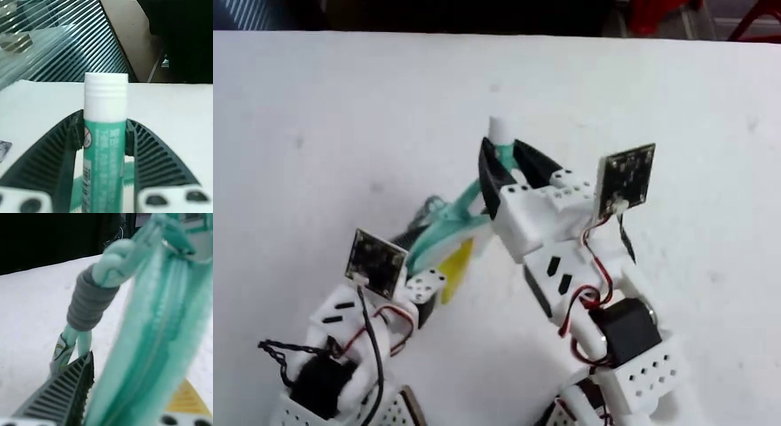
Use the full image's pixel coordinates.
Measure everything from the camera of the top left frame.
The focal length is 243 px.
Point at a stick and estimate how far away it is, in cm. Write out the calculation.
Location: (104, 131)
Edge pixels: (84, 142), (124, 143)
Size in the image = √((124 - 84)² + (143 - 142)²) = 40 px
Real size ≈ 2.1 cm
Depth = focal length × real size / size in the image = 243 × 2.1 / 40 = 12.8 cm
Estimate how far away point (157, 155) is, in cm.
10.0
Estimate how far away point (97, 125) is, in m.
0.12
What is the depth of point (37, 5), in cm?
87.5
